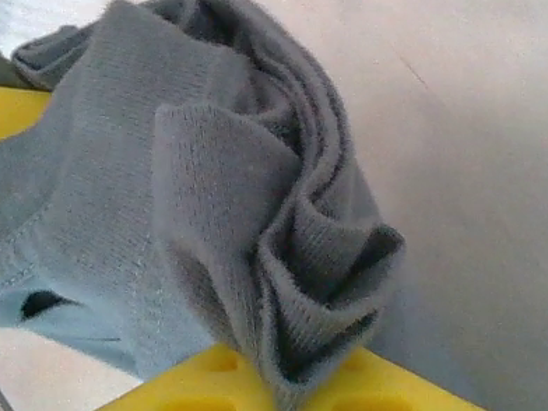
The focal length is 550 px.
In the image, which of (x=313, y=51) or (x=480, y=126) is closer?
(x=480, y=126)

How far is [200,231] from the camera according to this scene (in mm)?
83

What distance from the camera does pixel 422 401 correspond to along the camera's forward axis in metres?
0.071

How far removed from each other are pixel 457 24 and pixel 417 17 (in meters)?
0.023

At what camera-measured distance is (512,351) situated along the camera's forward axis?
0.814ft

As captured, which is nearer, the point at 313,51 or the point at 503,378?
the point at 503,378

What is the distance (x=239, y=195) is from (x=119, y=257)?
2.9 centimetres

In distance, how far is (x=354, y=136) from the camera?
11.94 inches

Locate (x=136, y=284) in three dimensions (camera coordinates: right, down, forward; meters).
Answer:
(-0.024, 0.014, 0.098)

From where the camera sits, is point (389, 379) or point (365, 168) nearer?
point (389, 379)

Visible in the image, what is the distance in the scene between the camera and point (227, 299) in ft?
0.265

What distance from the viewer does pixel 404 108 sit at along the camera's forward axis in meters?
0.281

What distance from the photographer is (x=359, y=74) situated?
300mm

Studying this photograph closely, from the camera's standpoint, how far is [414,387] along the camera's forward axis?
0.074m

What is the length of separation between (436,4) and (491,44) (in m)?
0.037

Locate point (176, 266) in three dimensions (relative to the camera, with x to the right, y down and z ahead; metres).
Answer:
(-0.015, 0.009, 0.086)

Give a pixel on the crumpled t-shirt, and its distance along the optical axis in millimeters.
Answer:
(188, 188), 84 millimeters

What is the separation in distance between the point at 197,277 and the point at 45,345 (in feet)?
1.855
